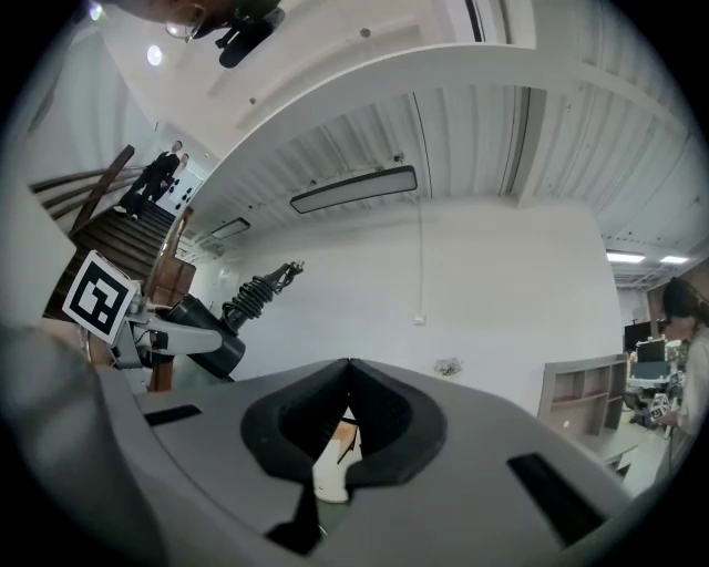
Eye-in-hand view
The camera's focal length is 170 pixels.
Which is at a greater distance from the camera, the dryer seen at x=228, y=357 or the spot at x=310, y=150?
the spot at x=310, y=150

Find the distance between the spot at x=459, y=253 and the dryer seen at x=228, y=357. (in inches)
58.5 in

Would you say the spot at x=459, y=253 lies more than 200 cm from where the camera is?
no

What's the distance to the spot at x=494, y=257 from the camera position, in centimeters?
109.2 cm

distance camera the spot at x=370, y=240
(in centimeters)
156.3 cm

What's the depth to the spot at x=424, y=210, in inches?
57.5 in

